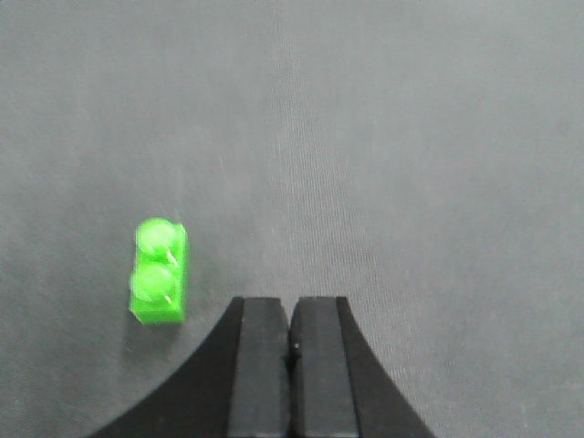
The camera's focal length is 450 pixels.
Find the distance between the spot at <372, 394> and the camera. Use centimeters.
Answer: 8.1 cm
Find the distance between the spot at <418, 296> and the camera. Use centimeters.
Answer: 35.5 cm
Find the distance between the spot at <230, 385> and the camera. Use centimeters.
Answer: 8.3 cm
Find the distance between the spot at <136, 137> and the camera. Use centimeters.
Answer: 40.1 cm
Find the distance between the spot at <22, 187> and the camera. Use centimeters.
Answer: 37.1 cm
Find the distance between the spot at <313, 357> and the camera. Use centimeters.
Answer: 9.2 cm
